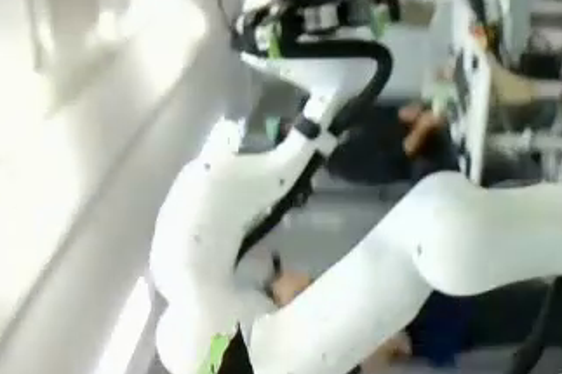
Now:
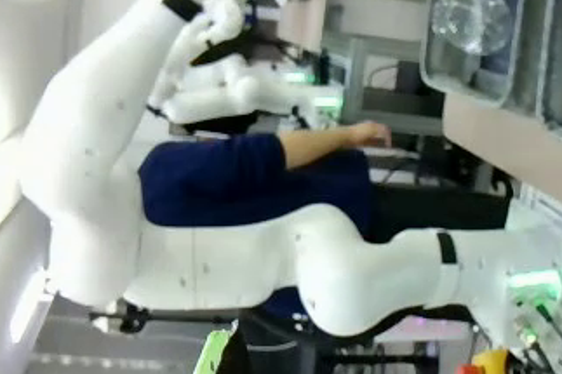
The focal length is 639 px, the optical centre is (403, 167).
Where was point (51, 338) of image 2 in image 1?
hidden
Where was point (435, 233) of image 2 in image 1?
out of view
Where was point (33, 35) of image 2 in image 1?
out of view
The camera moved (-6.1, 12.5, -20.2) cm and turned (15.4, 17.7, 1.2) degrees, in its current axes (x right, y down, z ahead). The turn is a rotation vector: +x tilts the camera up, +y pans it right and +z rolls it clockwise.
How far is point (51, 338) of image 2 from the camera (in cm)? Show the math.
Same point in image 1: hidden, so can't triangulate
Depth: about 361.3 cm
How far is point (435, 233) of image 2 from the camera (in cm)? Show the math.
Same point in image 1: out of view, so can't triangulate
Depth: about 92.1 cm
